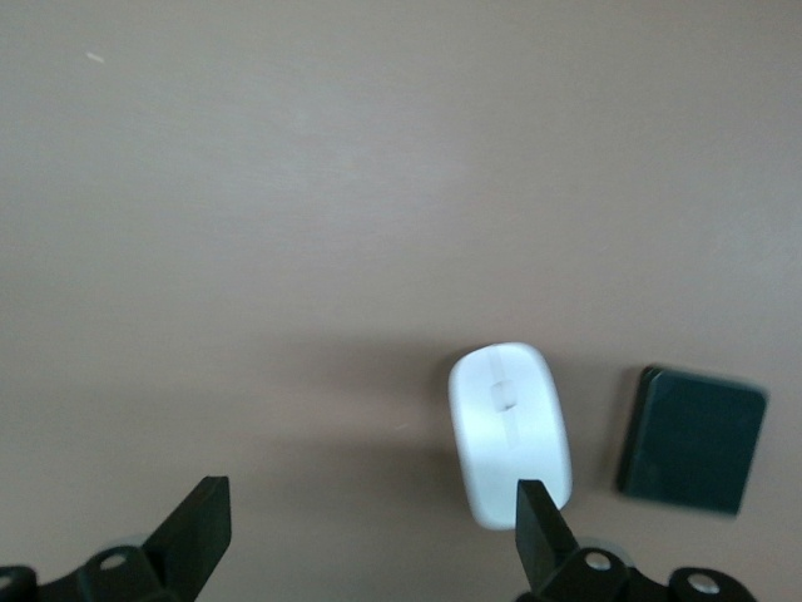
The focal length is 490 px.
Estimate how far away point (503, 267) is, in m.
0.291
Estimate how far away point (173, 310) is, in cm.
28.8
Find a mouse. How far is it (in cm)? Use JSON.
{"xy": [508, 427], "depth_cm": 27.6}
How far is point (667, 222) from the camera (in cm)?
29.0
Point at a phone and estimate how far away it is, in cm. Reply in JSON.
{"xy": [692, 437], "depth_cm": 29.1}
